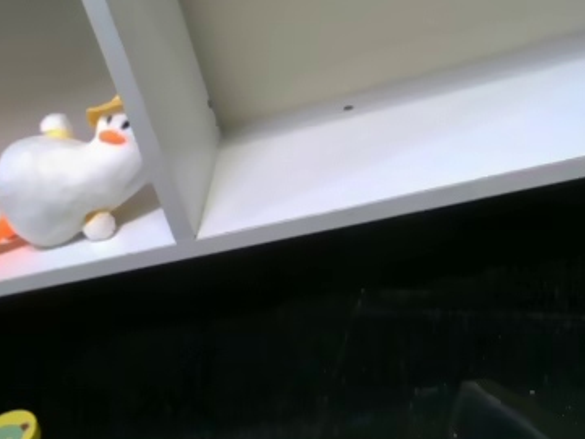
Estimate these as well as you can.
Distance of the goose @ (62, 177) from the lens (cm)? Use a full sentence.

The estimated depth of the goose @ (62, 177) from the camera is 35.4 cm.

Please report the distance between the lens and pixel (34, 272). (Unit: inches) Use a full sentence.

From the viewpoint of this photo, pixel (34, 272) is 13.6 in away.

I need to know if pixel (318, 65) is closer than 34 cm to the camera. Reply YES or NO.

NO

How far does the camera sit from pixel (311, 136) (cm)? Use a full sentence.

The z-distance from the camera to pixel (311, 136) is 43.5 cm.

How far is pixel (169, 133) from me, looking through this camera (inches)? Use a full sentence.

The distance between the lens and pixel (169, 133) is 13.4 in.

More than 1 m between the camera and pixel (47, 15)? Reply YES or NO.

NO

